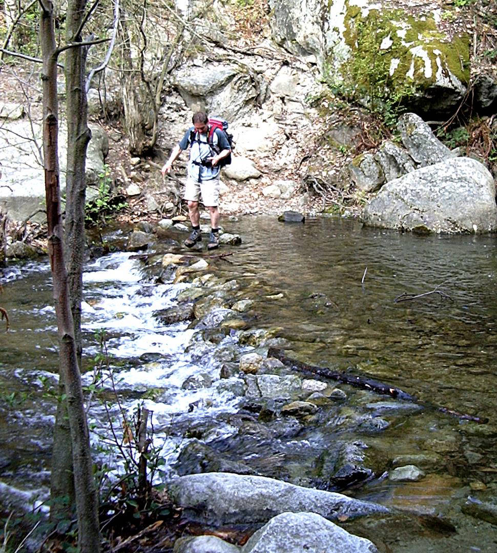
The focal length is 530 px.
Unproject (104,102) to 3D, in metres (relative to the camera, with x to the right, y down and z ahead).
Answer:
(-3.35, -4.07, 12.43)

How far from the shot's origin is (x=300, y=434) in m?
3.24

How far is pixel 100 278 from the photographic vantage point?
7320 millimetres

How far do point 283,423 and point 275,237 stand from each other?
594 centimetres

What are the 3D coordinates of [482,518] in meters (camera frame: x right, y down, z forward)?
(1.01, 1.04, 2.29)

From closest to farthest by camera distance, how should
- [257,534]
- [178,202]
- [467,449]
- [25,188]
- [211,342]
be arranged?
[257,534], [467,449], [211,342], [25,188], [178,202]

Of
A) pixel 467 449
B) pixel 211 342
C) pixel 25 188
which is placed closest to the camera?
pixel 467 449

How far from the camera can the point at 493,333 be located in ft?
15.4

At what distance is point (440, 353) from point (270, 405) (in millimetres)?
1584

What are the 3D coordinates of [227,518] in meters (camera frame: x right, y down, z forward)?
(-0.09, 1.07, 2.34)

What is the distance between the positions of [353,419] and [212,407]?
97cm

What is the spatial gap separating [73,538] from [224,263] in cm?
542

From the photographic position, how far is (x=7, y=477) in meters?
2.73

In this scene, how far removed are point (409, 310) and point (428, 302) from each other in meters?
0.37

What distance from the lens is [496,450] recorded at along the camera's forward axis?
9.40ft

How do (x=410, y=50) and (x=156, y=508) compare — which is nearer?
(x=156, y=508)

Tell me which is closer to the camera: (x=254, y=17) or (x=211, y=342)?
(x=211, y=342)

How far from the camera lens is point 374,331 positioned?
481 centimetres

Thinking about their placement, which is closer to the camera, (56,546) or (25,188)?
(56,546)

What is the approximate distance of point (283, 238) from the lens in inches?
354

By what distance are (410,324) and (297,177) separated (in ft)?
25.9

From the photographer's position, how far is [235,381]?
3992 millimetres

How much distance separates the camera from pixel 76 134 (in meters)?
1.84
